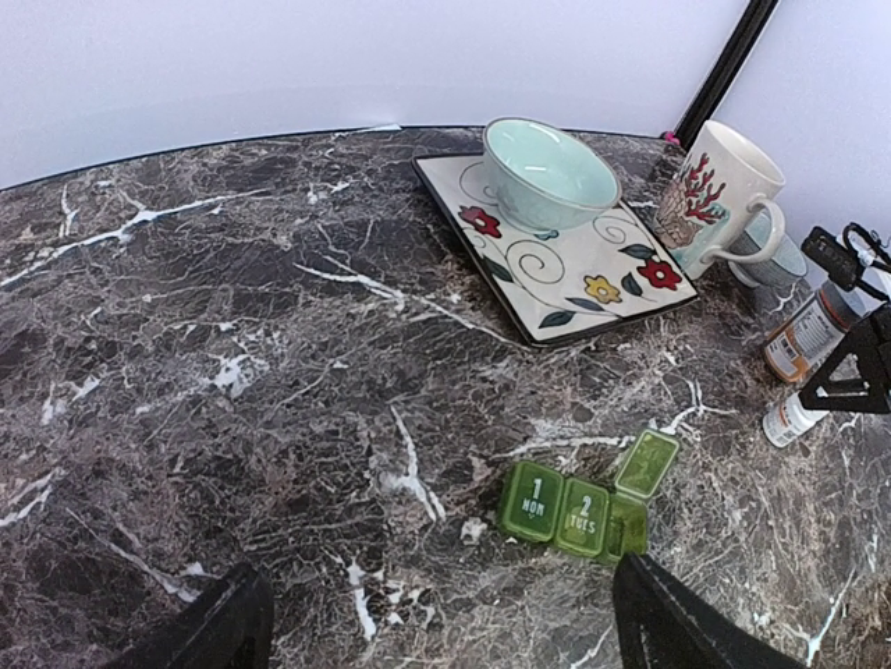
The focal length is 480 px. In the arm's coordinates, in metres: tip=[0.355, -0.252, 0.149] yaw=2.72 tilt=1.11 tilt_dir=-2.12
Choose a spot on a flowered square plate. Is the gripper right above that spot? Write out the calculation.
Flowered square plate: at (567, 285)
Going straight down, the gripper lands at: (370, 628)
Gap right in the image ≈ 0.135 m
Gap up in the image ≈ 0.240 m
Image right, in the arm's axes = (cos(yaw), sin(yaw)) = (cos(2.72), sin(2.72)) = (-0.912, 0.409)
Image up, in the arm's axes = (-sin(yaw), cos(yaw)) = (-0.409, -0.912)
Move = gap right × image right + gap up × image up = 0.135 × (-0.912, 0.409) + 0.240 × (-0.409, -0.912) = (-0.221, -0.164) m
Target = tip + move = (0.355, -0.252) + (-0.221, -0.164) = (0.134, -0.416) m
Length of the move = √((-0.221)² + (-0.164)²) = 0.275 m
Lined up (within 0.02 m)? 0.275 ≥ 0.02, so no
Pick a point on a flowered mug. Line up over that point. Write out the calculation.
Flowered mug: at (728, 180)
Going straight down, the gripper lands at: (370, 628)
Gap right in the image ≈ 0.258 m
Gap up in the image ≈ 0.295 m
Image right, in the arm's axes = (cos(yaw), sin(yaw)) = (cos(2.72), sin(2.72)) = (-0.912, 0.409)
Image up, in the arm's axes = (-sin(yaw), cos(yaw)) = (-0.409, -0.912)
Move = gap right × image right + gap up × image up = 0.258 × (-0.912, 0.409) + 0.295 × (-0.409, -0.912) = (-0.356, -0.164) m
Target = tip + move = (0.355, -0.252) + (-0.356, -0.164) = (-0.001, -0.416) m
Length of the move = √((-0.356)² + (-0.164)²) = 0.392 m
Already lined up (within 0.02 m)? 0.392 ≥ 0.02, so no
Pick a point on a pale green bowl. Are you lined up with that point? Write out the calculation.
Pale green bowl: at (546, 195)
Going straight down, the gripper lands at: (370, 628)
Gap right in the image ≈ 0.092 m
Gap up in the image ≈ 0.256 m
Image right, in the arm's axes = (cos(yaw), sin(yaw)) = (cos(2.72), sin(2.72)) = (-0.912, 0.409)
Image up, in the arm's axes = (-sin(yaw), cos(yaw)) = (-0.409, -0.912)
Move = gap right × image right + gap up × image up = 0.092 × (-0.912, 0.409) + 0.256 × (-0.409, -0.912) = (-0.189, -0.196) m
Target = tip + move = (0.355, -0.252) + (-0.189, -0.196) = (0.166, -0.448) m
Length of the move = √((-0.189)² + (-0.196)²) = 0.272 m
Lined up (within 0.02 m)? 0.272 ≥ 0.02, so no
